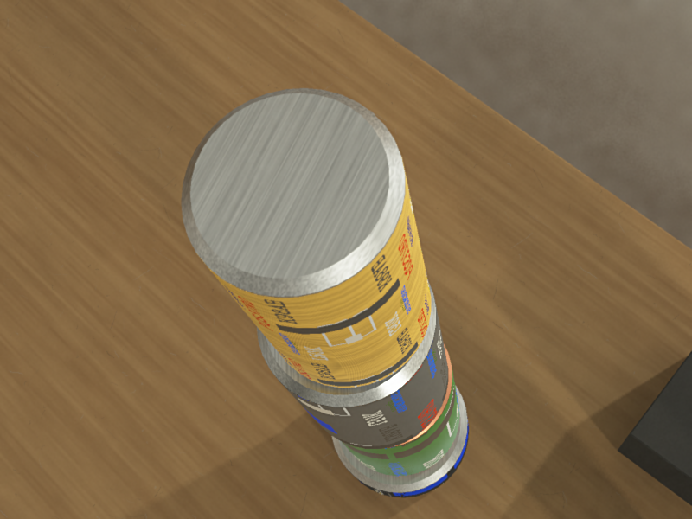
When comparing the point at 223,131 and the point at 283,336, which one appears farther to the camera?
the point at 283,336

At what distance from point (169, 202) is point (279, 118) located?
0.44 meters

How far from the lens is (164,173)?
71.4 centimetres

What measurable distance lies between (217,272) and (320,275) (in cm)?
3.0

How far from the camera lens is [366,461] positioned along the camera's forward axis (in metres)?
0.54

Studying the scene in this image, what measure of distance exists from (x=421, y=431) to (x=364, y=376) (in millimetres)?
123

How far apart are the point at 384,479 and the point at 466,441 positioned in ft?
0.19

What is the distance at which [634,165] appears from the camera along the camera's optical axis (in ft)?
3.79

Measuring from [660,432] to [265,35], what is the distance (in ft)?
1.37

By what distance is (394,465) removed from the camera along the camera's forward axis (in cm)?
53.4

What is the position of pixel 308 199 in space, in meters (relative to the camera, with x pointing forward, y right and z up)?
(0.270, -0.011, 0.017)

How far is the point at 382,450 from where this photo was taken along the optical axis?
0.48 m

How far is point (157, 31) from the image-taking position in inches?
29.94

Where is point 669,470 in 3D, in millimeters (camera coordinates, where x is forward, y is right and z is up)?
(548, 185, -121)

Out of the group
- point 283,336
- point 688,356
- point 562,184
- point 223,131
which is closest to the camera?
point 223,131

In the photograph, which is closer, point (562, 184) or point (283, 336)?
point (283, 336)

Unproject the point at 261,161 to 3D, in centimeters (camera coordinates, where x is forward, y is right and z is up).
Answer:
(27.6, -2.4, 2.8)

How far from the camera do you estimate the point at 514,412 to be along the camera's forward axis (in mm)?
615

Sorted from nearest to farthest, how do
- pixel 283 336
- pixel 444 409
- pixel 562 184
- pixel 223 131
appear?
pixel 223 131
pixel 283 336
pixel 444 409
pixel 562 184

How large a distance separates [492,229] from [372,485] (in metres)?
0.20

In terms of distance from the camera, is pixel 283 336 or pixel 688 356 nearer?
pixel 283 336

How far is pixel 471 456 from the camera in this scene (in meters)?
0.61

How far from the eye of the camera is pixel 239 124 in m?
0.28
